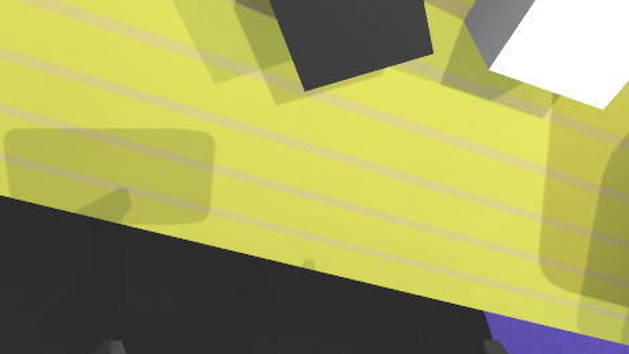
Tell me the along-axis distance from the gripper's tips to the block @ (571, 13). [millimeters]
approx. 101 mm
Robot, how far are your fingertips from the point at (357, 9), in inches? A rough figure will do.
approx. 4 in
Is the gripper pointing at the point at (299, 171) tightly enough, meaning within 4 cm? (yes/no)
no
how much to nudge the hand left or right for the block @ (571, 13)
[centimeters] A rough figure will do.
8 cm right
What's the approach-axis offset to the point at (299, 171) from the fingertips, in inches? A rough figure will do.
approx. 5 in
